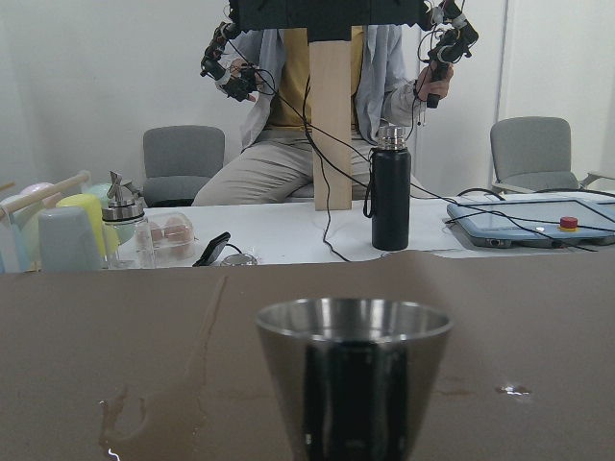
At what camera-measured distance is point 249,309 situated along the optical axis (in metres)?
0.426

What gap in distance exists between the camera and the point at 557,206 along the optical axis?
3.165 ft

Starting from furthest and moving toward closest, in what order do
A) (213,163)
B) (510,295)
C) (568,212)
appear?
(213,163) → (568,212) → (510,295)

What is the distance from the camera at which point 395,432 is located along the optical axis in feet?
0.672

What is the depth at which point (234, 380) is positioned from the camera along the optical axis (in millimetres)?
323

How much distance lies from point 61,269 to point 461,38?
3.254 feet

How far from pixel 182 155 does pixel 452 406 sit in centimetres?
212.6

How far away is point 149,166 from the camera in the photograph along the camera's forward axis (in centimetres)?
226.2

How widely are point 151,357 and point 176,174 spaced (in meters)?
2.010

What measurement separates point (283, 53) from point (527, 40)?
5.030 feet

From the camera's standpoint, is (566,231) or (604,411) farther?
(566,231)

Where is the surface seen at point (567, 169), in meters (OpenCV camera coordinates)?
(1.210, -0.297, 2.082)

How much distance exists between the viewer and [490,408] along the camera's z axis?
28.7cm

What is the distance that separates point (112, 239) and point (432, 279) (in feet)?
1.298

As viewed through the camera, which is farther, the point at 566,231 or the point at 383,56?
the point at 383,56

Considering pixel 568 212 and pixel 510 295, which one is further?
pixel 568 212

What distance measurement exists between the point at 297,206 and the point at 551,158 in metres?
1.460

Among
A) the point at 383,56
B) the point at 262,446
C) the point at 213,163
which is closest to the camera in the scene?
the point at 262,446

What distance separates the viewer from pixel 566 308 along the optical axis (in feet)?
1.328

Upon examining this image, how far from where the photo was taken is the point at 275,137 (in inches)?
58.85

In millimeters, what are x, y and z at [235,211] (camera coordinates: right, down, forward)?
(-185, -55, 1149)

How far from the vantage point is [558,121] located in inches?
78.83

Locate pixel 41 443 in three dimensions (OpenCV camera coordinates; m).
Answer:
(-0.163, 0.129, 0.272)
